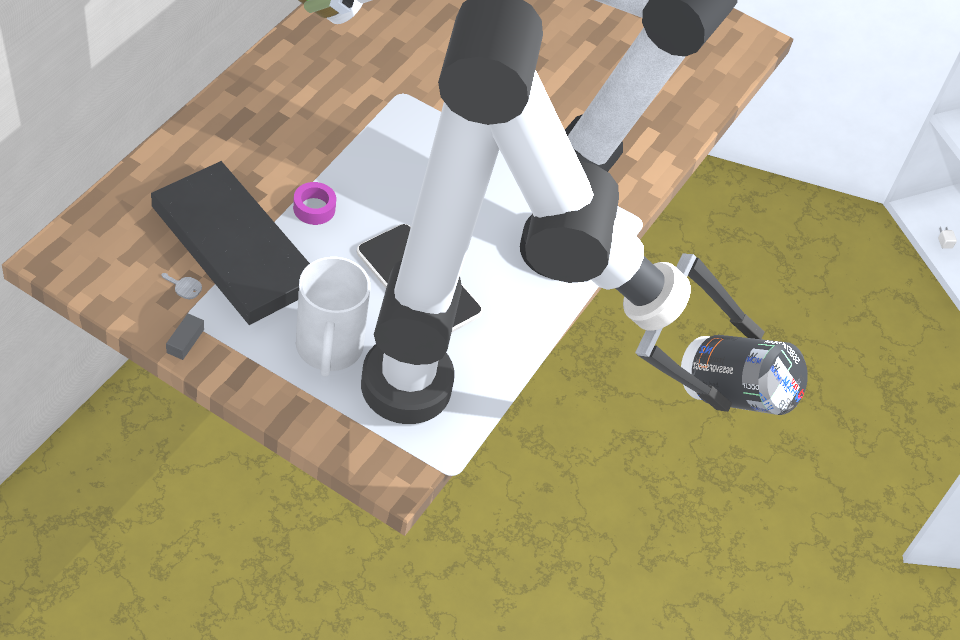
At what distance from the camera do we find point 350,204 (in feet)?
6.09

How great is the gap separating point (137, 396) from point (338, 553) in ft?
1.43

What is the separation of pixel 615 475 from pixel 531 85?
4.695 feet

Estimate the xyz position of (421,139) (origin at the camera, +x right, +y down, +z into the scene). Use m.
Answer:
(-0.071, -0.219, 1.932)

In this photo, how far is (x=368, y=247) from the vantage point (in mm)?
1810

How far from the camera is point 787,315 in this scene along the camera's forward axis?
9.519 ft

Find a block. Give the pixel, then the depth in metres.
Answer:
[185, 336], 1.692 metres

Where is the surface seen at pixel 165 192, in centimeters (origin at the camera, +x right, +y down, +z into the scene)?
(-35.5, -14.4, 179.8)

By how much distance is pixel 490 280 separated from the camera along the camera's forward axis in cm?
181.5

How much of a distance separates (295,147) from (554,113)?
61.8cm

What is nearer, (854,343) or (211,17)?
(211,17)

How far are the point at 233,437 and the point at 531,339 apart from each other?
0.96m

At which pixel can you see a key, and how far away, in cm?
(185, 286), 175.2 cm

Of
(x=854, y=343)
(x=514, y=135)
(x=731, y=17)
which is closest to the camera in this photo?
(x=514, y=135)

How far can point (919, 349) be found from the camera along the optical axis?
289.3 centimetres

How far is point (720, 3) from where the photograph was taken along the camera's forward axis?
1482mm

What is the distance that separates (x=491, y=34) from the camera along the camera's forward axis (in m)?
1.28

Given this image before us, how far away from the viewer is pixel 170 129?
189.0 cm

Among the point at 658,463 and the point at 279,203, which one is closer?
the point at 279,203
